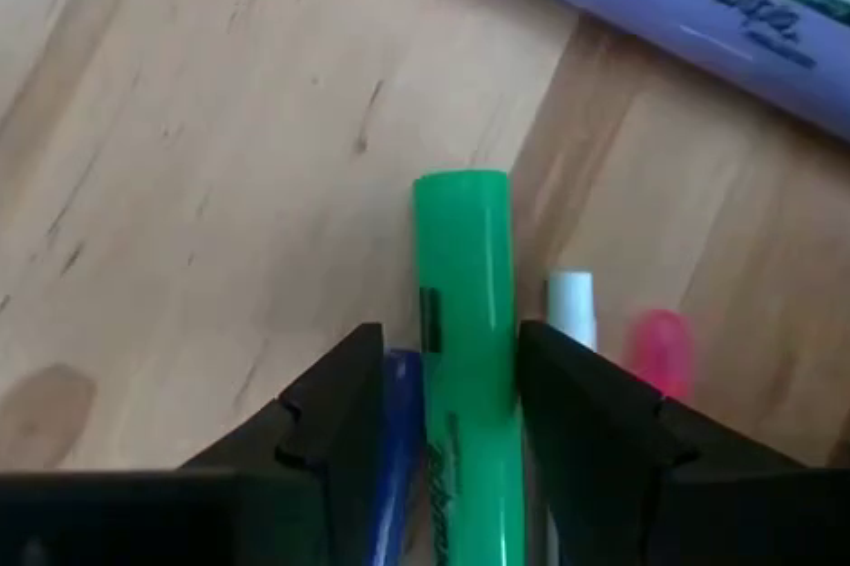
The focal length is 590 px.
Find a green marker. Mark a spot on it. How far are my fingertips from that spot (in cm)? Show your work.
Where the fingertips would meet: pixel (460, 346), depth ~ 10.9 cm
Green marker: pixel (460, 198), depth ~ 9.4 cm
Forward = object depth - fingertip depth = 9.4 - 10.9 = -1.5 cm
Right of the fingertips ~ -0.2 cm
Down from the fingertips ~ -2.6 cm
Total distance = sqrt(forward**2 + right**2 + down**2) = sqrt((-1.5)**2 + (-0.2)**2 + (-2.6)**2) = 3.0 cm
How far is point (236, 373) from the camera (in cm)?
11.1
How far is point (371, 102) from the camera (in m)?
0.114
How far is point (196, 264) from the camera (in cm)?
11.1
